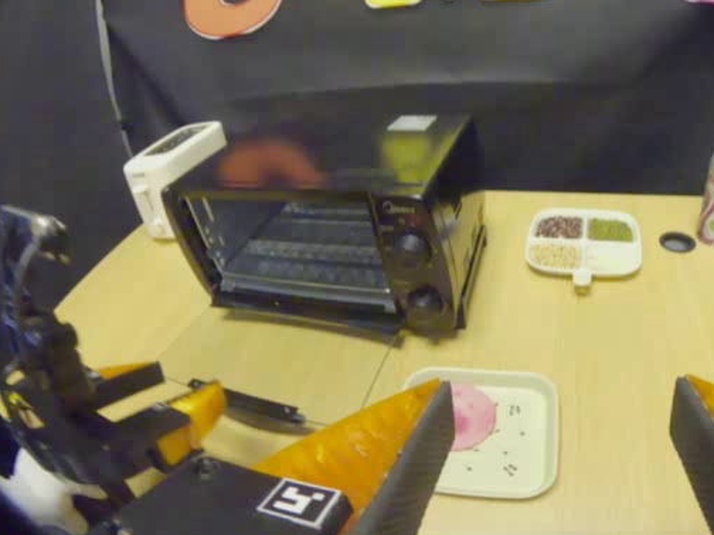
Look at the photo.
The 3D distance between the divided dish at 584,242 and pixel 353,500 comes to 55.8 centimeters.
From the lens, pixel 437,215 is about 40.3 centimeters away.
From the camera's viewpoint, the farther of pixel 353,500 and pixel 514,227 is pixel 514,227.
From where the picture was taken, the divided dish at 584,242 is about 54.9 centimeters away.
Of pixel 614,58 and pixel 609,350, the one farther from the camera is pixel 614,58.
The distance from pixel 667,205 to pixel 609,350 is 36.3 centimeters.
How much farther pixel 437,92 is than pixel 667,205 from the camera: 17.1 centimeters.
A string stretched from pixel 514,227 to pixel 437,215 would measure 29.4 centimeters.
